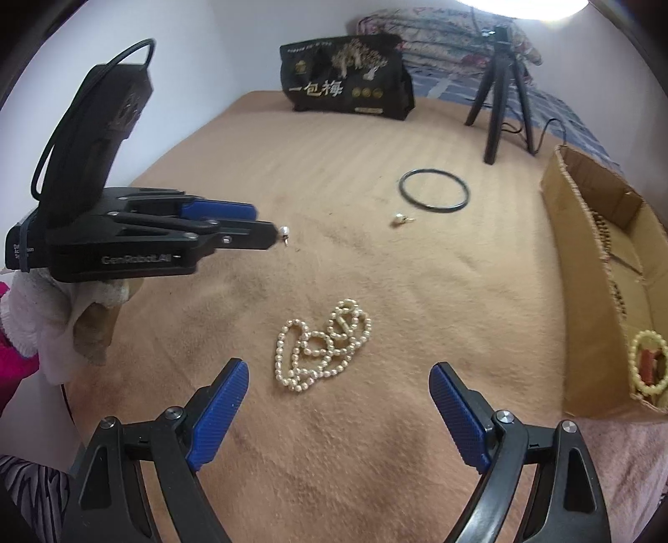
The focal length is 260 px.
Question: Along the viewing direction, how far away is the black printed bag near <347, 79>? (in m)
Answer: 0.315 m

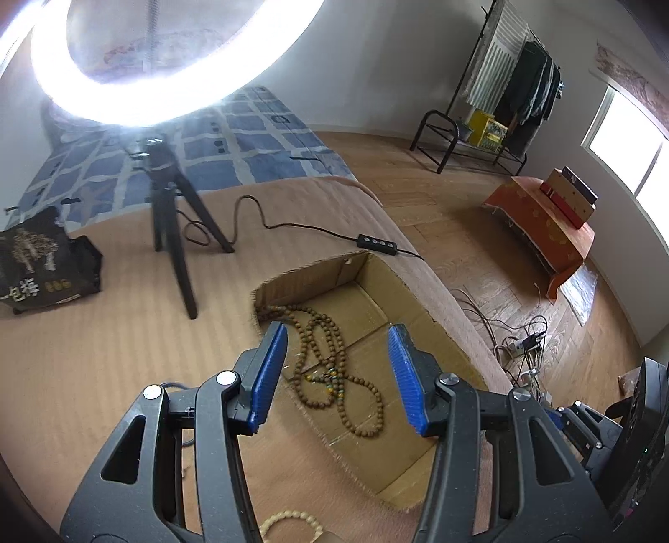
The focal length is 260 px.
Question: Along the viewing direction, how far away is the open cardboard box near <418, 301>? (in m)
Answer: 0.289 m

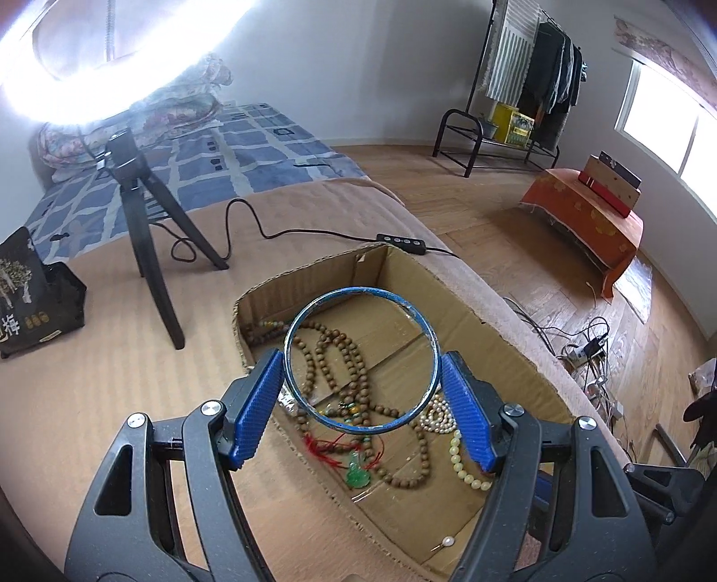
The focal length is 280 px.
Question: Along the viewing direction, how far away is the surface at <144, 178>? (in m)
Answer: 0.169 m

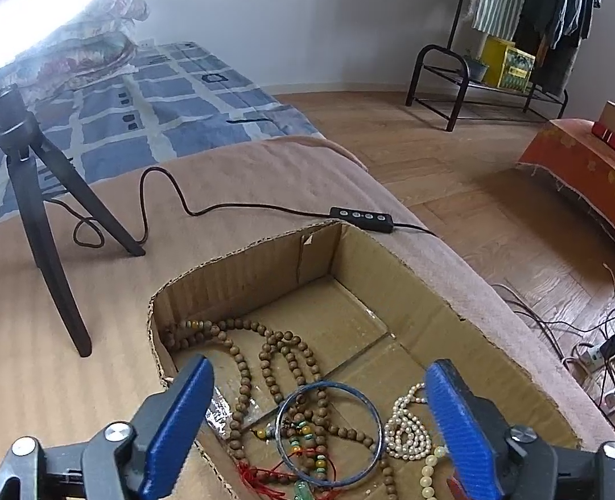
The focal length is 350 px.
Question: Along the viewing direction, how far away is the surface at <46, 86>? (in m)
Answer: 0.668 m

